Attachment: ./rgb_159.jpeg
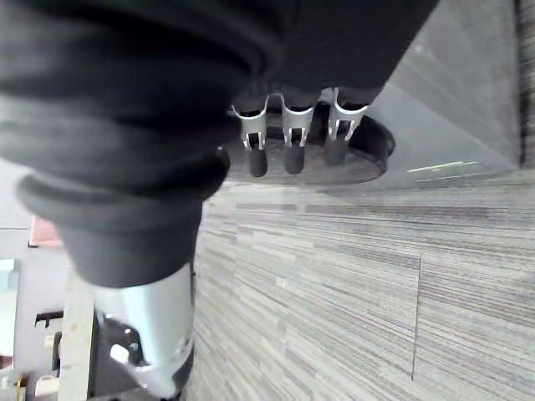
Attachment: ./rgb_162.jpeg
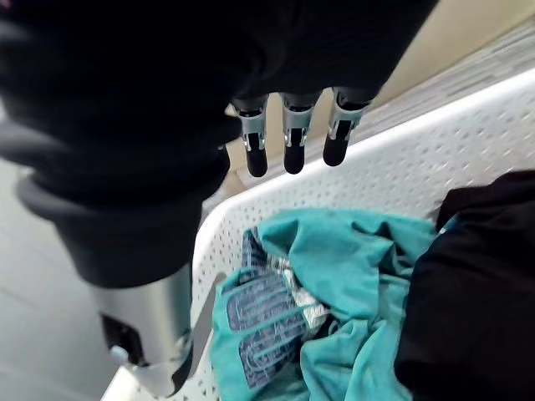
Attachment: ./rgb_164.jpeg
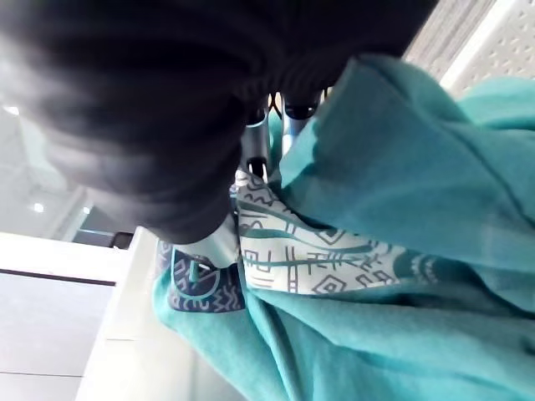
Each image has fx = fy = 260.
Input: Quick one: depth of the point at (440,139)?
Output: About 7.6 cm from the camera.
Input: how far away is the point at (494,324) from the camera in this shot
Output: About 8.5 cm.
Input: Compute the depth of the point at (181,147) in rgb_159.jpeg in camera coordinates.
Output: Looks like 6.4 cm.
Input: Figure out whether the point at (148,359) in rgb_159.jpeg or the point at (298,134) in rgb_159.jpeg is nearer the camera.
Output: That's the point at (148,359) in rgb_159.jpeg.
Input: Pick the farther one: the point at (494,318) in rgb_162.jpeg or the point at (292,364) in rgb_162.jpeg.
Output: Probably the point at (292,364) in rgb_162.jpeg.
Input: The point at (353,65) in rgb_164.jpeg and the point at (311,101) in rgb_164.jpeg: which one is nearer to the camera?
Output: The point at (353,65) in rgb_164.jpeg is nearer the lens.
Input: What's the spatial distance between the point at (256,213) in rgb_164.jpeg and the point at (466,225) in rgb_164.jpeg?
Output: The distance is about 6.7 cm.
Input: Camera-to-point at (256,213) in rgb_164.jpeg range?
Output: I'd say 8.9 cm.
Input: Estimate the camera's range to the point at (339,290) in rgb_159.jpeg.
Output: Roughly 73.1 cm.
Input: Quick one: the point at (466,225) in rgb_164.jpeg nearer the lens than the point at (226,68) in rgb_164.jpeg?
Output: Nope
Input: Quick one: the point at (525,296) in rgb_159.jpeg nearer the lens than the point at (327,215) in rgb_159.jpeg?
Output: Yep
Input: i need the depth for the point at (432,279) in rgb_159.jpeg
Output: It's about 53.9 cm away.
